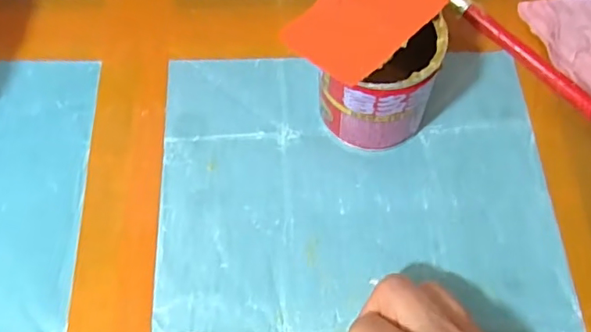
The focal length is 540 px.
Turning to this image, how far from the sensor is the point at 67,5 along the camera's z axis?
0.37 m

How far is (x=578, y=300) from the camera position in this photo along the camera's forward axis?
10.88 inches

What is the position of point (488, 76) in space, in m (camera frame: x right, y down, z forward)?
(0.124, -0.057, 0.336)

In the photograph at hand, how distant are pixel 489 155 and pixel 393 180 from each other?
0.198 feet

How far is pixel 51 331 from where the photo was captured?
281 mm

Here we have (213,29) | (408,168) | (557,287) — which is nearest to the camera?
(557,287)

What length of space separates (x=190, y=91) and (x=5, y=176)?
115mm

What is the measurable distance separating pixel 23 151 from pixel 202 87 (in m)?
0.11

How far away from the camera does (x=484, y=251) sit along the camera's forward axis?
0.956 feet

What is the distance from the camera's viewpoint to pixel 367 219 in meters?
0.30

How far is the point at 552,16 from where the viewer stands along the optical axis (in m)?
0.34

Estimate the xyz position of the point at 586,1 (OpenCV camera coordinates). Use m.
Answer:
(0.199, -0.113, 0.353)

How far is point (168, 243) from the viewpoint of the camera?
29.9cm

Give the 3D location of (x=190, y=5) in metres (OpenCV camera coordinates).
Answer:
(-0.072, -0.111, 0.371)

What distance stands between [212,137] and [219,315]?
105 mm

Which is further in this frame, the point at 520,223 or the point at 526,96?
the point at 526,96

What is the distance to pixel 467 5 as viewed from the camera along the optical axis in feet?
1.09

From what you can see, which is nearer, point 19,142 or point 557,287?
point 557,287

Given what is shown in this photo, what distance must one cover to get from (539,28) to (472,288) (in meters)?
0.18

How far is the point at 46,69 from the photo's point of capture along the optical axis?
0.35m

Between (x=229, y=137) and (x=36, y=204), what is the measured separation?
113 mm

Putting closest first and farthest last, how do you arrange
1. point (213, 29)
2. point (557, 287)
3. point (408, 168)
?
point (557, 287) < point (408, 168) < point (213, 29)

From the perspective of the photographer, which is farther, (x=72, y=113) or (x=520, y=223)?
(x=72, y=113)
